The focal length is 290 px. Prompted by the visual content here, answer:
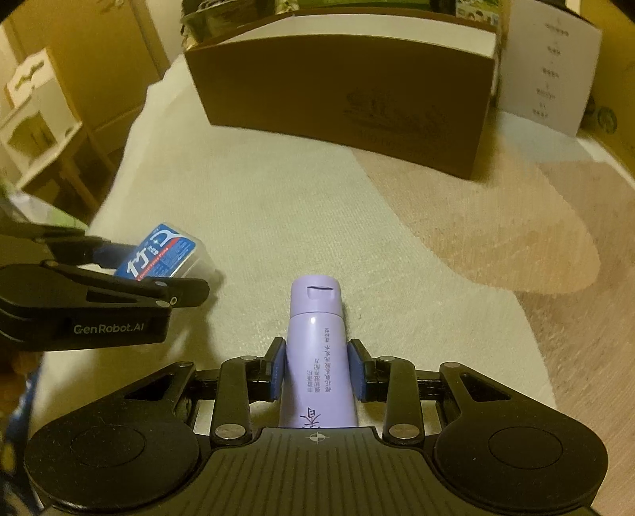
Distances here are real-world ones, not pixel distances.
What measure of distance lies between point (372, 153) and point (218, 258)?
0.17 m

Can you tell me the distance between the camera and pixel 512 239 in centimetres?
18.9

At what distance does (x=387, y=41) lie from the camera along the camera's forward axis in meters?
0.16

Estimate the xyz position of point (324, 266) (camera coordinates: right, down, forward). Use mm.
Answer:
(5, -5, 199)

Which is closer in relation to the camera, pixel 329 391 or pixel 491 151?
pixel 329 391

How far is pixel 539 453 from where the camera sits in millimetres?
40

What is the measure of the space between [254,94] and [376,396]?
0.31 metres

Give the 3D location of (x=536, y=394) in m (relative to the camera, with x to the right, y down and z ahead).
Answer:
(0.130, 0.070, 0.128)

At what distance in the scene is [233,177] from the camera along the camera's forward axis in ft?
0.89

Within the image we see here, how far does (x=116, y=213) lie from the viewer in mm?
281

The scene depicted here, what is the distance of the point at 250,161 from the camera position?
28.2cm

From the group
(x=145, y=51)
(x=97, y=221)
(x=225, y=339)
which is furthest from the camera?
(x=145, y=51)

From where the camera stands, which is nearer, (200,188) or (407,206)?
(407,206)

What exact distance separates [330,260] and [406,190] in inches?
3.63

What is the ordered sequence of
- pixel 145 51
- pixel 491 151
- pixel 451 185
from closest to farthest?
pixel 451 185 → pixel 491 151 → pixel 145 51

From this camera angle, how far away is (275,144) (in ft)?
0.97

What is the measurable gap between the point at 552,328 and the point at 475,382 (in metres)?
0.13

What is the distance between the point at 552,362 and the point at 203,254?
0.775 ft

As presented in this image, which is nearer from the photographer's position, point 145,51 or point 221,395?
point 221,395

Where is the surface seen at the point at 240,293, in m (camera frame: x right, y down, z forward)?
(-0.051, 0.013, 0.196)

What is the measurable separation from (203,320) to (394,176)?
0.631 ft

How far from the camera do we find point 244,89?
270 mm

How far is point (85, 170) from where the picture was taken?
1.35 m
